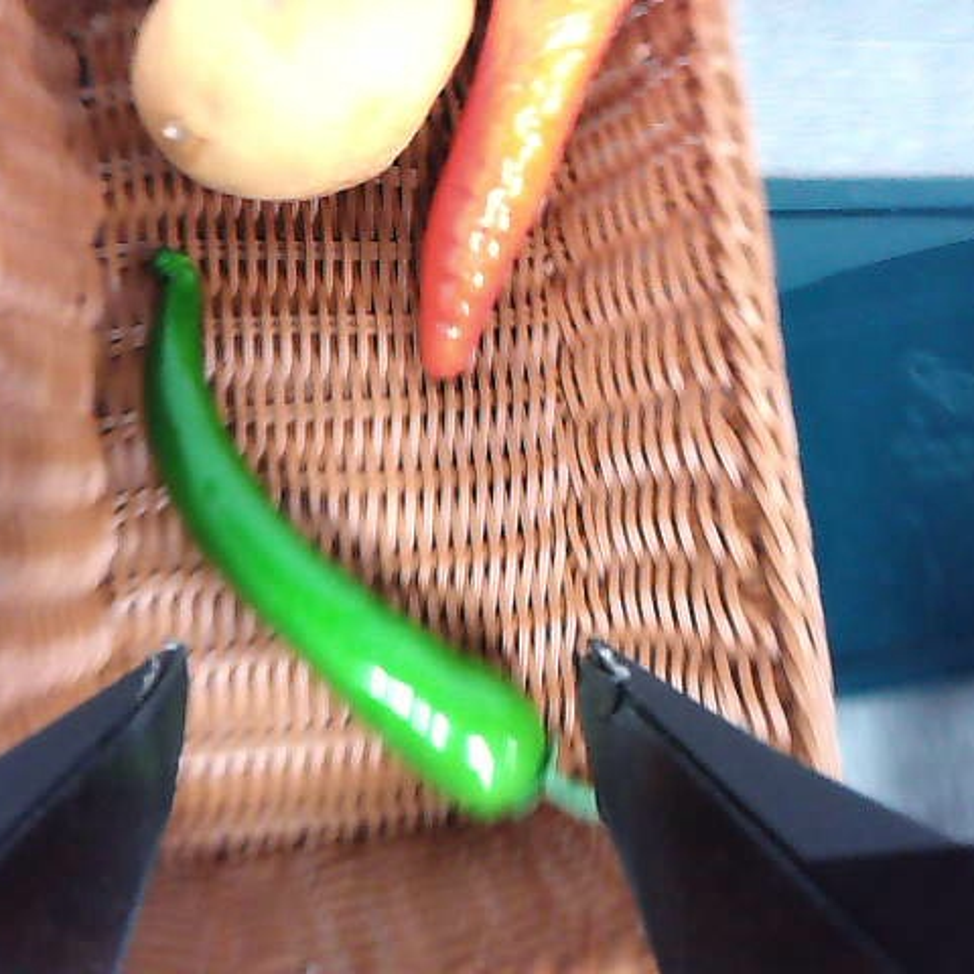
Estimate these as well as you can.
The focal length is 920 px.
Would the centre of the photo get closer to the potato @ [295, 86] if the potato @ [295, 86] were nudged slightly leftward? no
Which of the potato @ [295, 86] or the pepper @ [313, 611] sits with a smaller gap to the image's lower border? the pepper
